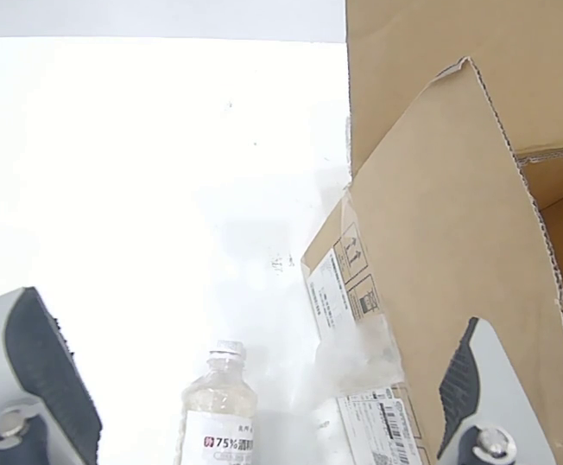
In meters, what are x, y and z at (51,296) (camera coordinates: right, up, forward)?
(-0.219, -0.059, 0.371)

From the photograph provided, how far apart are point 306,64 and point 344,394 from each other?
0.392m

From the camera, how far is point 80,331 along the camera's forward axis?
363 mm

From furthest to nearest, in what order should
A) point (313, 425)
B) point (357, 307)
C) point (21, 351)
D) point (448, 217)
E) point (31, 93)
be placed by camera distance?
point (31, 93), point (313, 425), point (357, 307), point (448, 217), point (21, 351)

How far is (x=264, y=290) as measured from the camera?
1.361ft

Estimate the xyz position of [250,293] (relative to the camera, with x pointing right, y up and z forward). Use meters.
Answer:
(-0.031, -0.061, 0.410)

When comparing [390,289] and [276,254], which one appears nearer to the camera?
[390,289]

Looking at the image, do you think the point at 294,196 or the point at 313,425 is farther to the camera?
the point at 294,196

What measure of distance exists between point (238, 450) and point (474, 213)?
24.5cm

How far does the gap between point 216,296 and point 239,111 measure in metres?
0.220

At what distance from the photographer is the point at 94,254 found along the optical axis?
395mm

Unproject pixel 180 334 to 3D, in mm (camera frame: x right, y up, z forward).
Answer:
(-96, -97, 379)

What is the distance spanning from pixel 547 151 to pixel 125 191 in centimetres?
37.7

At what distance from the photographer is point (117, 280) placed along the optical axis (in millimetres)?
389

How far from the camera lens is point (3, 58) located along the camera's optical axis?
0.463m

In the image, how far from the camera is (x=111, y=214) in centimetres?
41.5

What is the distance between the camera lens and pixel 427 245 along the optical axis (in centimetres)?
19.9

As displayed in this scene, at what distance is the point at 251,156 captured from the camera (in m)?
0.474

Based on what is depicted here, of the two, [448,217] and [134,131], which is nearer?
[448,217]

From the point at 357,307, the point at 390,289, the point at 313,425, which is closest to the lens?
the point at 390,289

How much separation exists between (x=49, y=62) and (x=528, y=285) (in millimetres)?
518

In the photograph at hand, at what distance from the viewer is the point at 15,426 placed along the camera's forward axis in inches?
2.85
